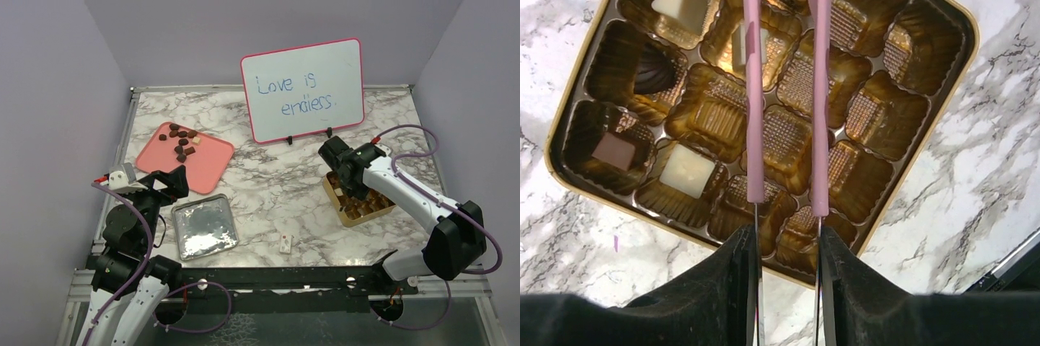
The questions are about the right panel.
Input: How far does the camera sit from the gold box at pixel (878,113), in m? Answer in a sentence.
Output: From where the picture was taken, the gold box at pixel (878,113) is about 0.248 metres away.
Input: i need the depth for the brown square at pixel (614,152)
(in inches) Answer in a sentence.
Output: The brown square at pixel (614,152) has a depth from the camera of 7.8 inches.
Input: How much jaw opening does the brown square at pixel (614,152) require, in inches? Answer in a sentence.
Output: In reality, the brown square at pixel (614,152) is 0.8 inches wide.
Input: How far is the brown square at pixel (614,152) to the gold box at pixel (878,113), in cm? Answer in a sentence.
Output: Measured point to point, the brown square at pixel (614,152) and the gold box at pixel (878,113) are 16.9 centimetres apart.
